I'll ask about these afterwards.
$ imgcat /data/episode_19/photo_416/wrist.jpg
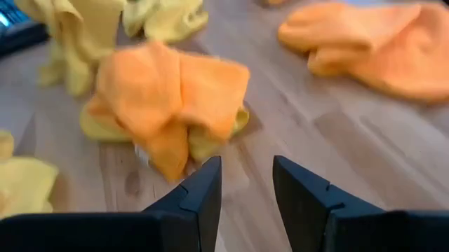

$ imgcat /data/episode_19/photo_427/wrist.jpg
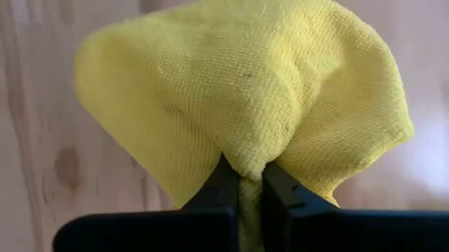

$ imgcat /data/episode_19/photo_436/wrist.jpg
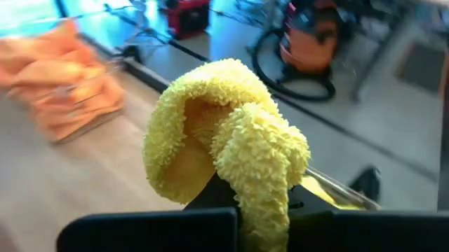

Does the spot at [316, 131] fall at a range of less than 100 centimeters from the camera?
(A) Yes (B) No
B
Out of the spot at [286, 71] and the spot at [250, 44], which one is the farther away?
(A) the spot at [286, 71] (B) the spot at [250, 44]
B
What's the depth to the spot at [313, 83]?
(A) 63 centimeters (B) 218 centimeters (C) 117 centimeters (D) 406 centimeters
B
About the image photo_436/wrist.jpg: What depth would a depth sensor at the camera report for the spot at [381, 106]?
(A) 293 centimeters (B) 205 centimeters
B
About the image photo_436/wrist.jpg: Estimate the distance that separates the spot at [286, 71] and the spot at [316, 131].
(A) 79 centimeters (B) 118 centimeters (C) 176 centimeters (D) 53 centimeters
A
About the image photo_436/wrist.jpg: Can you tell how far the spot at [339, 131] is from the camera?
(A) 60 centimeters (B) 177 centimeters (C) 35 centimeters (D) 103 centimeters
B
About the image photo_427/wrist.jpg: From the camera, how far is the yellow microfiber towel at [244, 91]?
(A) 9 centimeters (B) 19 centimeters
A
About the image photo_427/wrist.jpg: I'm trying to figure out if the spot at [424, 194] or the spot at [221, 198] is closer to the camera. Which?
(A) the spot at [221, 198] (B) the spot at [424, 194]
A
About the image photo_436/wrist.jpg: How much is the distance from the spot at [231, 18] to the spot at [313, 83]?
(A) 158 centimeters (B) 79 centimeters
A
